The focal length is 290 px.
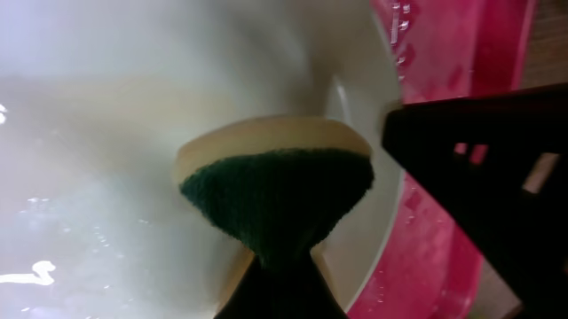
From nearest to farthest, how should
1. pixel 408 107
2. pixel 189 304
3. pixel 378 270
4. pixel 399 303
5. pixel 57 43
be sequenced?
pixel 57 43
pixel 408 107
pixel 189 304
pixel 378 270
pixel 399 303

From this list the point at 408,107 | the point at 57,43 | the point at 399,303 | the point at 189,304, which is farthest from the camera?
the point at 399,303

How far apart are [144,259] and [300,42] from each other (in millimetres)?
94

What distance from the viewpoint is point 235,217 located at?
7.3 centimetres

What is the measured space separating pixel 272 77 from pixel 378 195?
0.08 m

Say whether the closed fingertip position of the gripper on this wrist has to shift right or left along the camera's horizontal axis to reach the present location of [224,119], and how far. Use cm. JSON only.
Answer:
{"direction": "left", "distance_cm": 2.0}

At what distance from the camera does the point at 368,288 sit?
171 millimetres

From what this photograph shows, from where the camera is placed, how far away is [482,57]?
0.14m

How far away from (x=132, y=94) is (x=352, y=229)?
116 mm

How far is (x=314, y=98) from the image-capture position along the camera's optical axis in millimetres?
109

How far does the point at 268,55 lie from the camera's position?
3.81 inches

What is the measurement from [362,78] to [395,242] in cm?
10.2

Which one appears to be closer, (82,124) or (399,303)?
(82,124)

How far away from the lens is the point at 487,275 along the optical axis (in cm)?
24.9

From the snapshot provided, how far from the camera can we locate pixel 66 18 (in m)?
0.07

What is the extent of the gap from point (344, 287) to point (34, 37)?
163 millimetres

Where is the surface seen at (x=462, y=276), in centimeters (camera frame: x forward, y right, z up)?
(20.8, 12.9, -8.4)

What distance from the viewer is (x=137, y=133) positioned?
0.285 feet

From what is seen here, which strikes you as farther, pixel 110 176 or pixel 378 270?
pixel 378 270

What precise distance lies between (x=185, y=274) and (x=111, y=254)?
0.03m

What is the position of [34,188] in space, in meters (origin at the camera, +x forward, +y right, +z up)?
(0.078, -0.069, -0.008)

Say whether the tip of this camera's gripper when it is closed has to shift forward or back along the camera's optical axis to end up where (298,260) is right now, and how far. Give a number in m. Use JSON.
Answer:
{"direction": "back", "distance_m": 0.021}

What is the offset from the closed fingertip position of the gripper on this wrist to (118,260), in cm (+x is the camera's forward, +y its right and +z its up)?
(0.2, -5.6, 0.0)

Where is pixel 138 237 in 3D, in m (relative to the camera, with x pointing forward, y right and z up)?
(0.099, -0.050, -0.026)

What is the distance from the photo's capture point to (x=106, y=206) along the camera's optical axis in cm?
9.0

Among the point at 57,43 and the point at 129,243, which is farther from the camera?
the point at 129,243

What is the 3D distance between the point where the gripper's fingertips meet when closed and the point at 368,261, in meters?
0.08
